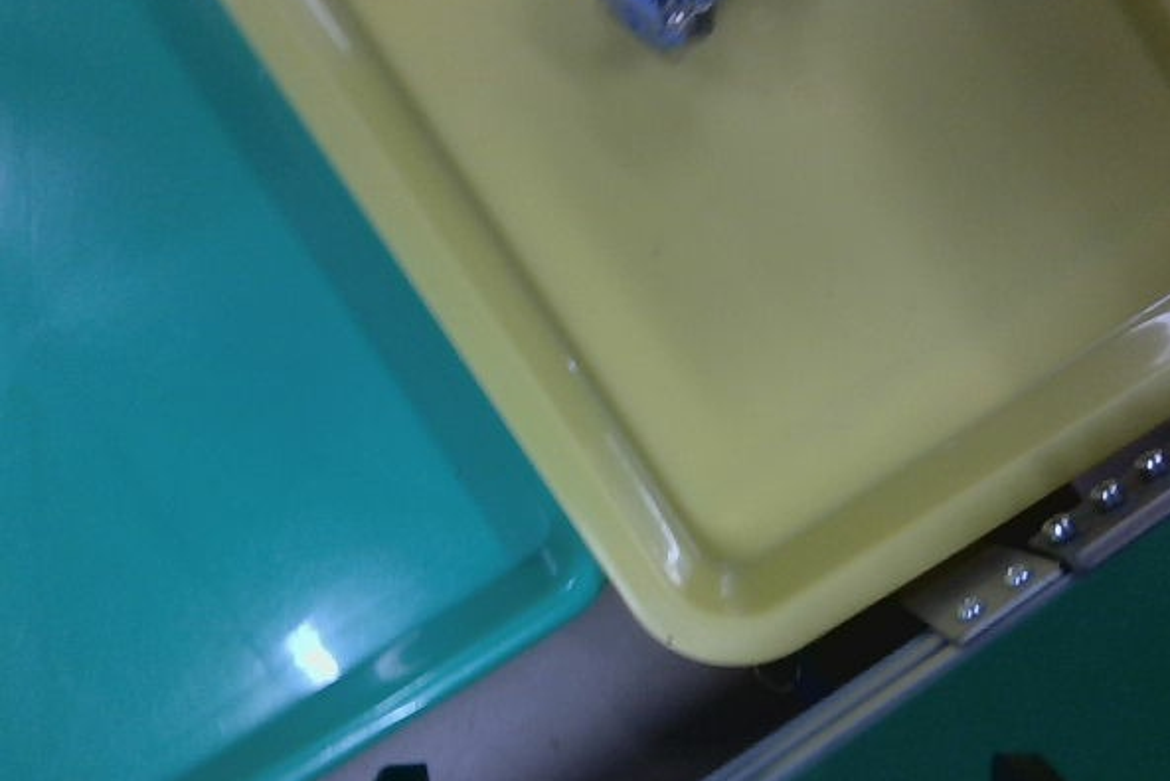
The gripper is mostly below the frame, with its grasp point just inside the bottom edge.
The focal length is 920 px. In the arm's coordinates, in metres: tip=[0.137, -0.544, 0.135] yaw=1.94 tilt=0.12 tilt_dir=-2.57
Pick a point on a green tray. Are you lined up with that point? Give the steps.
Green tray: pixel (279, 532)
Where the gripper would land: (688, 649)
Offset right in the picture ≈ -0.130 m
Offset up in the picture ≈ 0.034 m
Picture right, in the arm's axes = (cos(yaw), sin(yaw)) = (cos(1.94), sin(1.94)) = (-0.361, 0.933)
Picture up, in the arm's axes = (-sin(yaw), cos(yaw)) = (-0.933, -0.361)
Move = offset right × picture right + offset up × picture up = -0.130 × (-0.361, 0.933) + 0.034 × (-0.933, -0.361) = (0.015, -0.134) m
New position = tip + move = (0.137, -0.544) + (0.015, -0.134) = (0.152, -0.678) m
Length of the move = √(0.015² + (-0.134)²) = 0.135 m
Lined up (within 0.02 m)? 0.135 ≥ 0.02, so no
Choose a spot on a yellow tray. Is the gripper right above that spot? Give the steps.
Yellow tray: pixel (805, 289)
Where the gripper would land: (688, 649)
Offset right in the picture ≈ 0.041 m
Offset up in the picture ≈ 0.108 m
Picture right, in the arm's axes = (cos(yaw), sin(yaw)) = (cos(1.94), sin(1.94)) = (-0.361, 0.933)
Picture up, in the arm's axes = (-sin(yaw), cos(yaw)) = (-0.933, -0.361)
Move = offset right × picture right + offset up × picture up = 0.041 × (-0.361, 0.933) + 0.108 × (-0.933, -0.361) = (-0.116, -0.001) m
New position = tip + move = (0.137, -0.544) + (-0.116, -0.001) = (0.021, -0.545) m
Length of the move = √((-0.116)² + (-0.001)²) = 0.116 m
Lined up (within 0.02 m)? 0.116 ≥ 0.02, so no
